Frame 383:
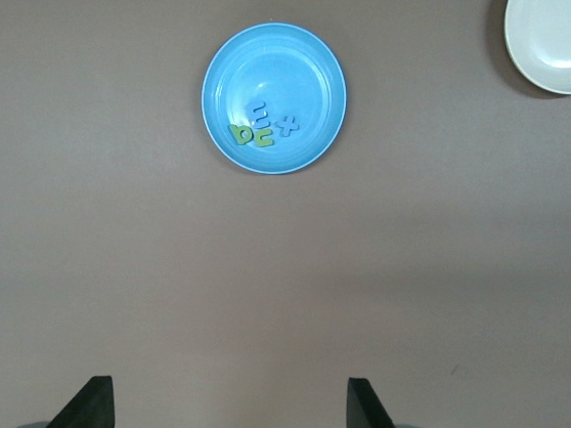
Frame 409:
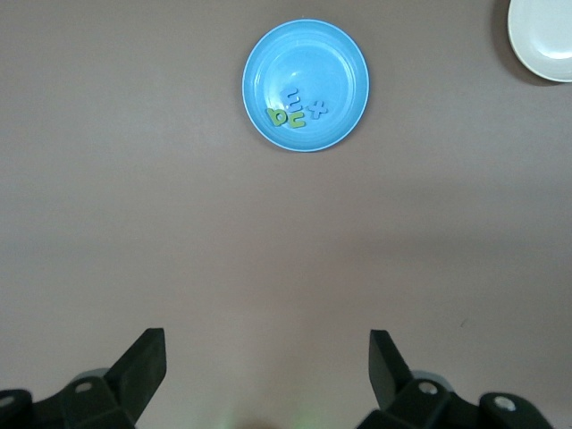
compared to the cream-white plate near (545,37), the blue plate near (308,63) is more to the left in this shot.
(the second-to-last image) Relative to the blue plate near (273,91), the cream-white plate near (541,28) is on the right in the image.
